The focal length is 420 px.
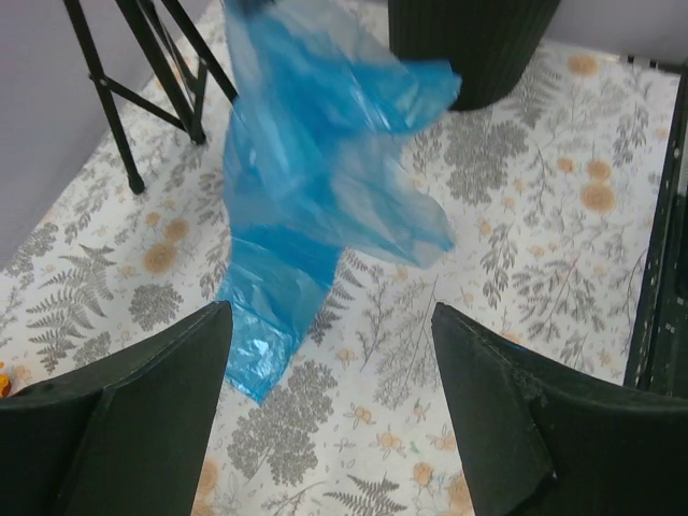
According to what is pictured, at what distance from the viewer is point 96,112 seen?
588 millimetres

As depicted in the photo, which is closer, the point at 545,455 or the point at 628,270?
the point at 545,455

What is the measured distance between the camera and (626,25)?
58.9 cm

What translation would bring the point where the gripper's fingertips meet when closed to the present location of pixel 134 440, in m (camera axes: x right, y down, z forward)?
(-0.037, 0.016, -0.070)

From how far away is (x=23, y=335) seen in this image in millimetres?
482

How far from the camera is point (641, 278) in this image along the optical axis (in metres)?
0.457

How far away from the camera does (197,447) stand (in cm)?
11.6

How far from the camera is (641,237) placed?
47.6cm

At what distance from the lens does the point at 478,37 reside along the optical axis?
1.486 feet

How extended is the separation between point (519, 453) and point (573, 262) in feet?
1.493

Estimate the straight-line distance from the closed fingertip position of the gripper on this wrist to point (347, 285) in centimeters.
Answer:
32.9

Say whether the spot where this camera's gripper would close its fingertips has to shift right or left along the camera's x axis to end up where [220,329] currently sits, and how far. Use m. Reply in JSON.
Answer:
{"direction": "left", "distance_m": 0.036}

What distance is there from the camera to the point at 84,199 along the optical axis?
1.810 feet

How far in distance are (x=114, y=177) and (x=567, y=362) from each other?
0.591 m

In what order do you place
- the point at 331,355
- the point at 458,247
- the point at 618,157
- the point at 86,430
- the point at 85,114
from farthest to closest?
the point at 85,114 → the point at 618,157 → the point at 458,247 → the point at 331,355 → the point at 86,430

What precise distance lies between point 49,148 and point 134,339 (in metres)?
0.285

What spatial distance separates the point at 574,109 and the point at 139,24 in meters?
0.531

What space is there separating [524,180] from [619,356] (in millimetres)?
225

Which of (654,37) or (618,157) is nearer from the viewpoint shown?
(618,157)

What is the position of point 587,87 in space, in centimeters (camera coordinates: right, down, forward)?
(34.3, -23.7, 56.7)

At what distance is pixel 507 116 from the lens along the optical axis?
556mm

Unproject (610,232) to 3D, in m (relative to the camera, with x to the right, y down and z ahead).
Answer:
(0.317, -0.034, 0.482)

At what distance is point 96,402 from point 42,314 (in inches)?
20.63

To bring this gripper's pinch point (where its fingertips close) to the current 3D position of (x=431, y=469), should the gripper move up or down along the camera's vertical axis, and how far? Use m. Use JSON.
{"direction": "down", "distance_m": 0.179}

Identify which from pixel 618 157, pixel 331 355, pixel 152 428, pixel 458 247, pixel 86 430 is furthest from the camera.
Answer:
pixel 618 157

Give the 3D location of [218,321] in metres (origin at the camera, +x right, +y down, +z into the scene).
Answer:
(-0.038, 0.019, 0.136)

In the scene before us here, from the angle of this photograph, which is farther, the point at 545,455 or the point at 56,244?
the point at 56,244
